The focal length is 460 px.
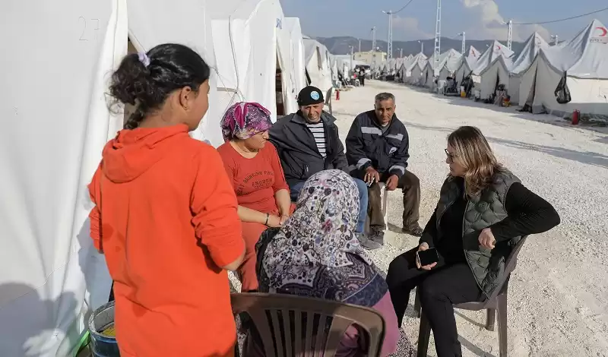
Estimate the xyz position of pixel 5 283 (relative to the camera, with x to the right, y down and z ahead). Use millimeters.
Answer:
(-1555, 549, 2377)

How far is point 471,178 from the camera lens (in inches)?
103

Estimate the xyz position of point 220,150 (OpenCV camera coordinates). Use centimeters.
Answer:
(-59, -20, 326)

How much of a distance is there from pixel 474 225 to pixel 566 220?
3419mm

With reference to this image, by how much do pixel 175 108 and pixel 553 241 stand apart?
455cm

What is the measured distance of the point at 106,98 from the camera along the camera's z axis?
2607mm

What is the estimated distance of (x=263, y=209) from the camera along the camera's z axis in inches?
132

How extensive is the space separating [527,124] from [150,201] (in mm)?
15533

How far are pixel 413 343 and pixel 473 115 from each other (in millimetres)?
15463

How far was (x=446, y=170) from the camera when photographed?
7.84 metres

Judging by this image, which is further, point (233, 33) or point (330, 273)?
point (233, 33)

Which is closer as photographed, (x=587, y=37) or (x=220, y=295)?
(x=220, y=295)

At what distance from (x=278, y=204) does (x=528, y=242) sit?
2.79 m

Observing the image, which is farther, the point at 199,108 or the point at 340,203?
the point at 340,203

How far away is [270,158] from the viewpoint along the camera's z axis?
342cm

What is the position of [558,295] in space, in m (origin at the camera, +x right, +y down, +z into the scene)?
(2.05, 0.94, 3.66)

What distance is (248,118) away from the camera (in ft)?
10.3

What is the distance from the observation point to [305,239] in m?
2.04

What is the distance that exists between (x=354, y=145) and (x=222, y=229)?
3831mm

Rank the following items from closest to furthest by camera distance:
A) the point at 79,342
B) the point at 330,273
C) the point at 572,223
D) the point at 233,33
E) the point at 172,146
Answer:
the point at 172,146 → the point at 330,273 → the point at 79,342 → the point at 572,223 → the point at 233,33

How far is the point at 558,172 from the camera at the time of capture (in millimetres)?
7840

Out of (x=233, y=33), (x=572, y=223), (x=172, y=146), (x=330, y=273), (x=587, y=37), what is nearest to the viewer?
(x=172, y=146)

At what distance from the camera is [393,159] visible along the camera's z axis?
5004mm
